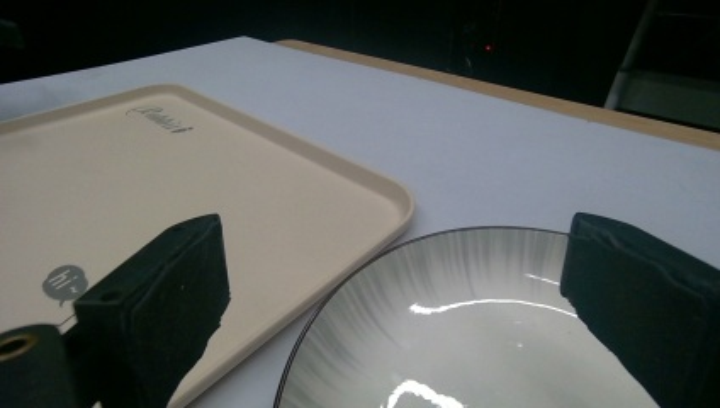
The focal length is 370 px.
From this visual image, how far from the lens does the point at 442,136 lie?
0.334 metres

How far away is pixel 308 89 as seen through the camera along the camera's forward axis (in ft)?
1.455

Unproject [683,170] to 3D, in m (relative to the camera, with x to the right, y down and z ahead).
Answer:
(0.246, -0.025, 0.278)

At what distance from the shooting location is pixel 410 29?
1569mm

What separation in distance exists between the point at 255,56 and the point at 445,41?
4.509 ft

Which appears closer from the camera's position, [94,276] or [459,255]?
[459,255]

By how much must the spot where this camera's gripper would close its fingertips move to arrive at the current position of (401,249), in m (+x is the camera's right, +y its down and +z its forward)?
(0.011, 0.014, 0.059)

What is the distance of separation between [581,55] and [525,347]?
1.602 metres

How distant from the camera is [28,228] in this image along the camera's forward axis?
0.236m

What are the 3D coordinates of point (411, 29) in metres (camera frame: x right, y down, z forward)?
(0.224, -0.743, 1.572)

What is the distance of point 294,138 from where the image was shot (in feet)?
1.009

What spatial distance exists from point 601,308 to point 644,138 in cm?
32.1

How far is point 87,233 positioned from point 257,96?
25.1cm

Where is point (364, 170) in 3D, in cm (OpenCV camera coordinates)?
(0.3, -2.3, 26.3)

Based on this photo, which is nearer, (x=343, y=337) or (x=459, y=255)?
(x=343, y=337)

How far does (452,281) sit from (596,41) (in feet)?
5.165

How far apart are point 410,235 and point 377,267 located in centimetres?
6.6

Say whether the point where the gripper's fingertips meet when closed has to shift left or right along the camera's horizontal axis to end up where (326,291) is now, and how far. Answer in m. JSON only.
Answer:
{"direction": "left", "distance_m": 0.025}

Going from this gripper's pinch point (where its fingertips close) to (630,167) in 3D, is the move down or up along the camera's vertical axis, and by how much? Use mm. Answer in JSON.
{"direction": "up", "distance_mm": 35}

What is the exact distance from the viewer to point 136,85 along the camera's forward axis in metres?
0.466

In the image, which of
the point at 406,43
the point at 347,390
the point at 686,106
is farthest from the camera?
the point at 406,43

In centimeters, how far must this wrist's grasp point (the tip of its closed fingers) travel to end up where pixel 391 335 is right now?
6.9

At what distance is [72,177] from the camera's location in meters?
0.287

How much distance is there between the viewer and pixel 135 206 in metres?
0.252

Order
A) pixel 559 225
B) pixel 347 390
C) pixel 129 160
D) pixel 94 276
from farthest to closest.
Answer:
pixel 129 160 → pixel 559 225 → pixel 94 276 → pixel 347 390

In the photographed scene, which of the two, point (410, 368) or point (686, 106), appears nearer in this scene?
point (410, 368)

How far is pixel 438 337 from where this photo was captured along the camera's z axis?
164 millimetres
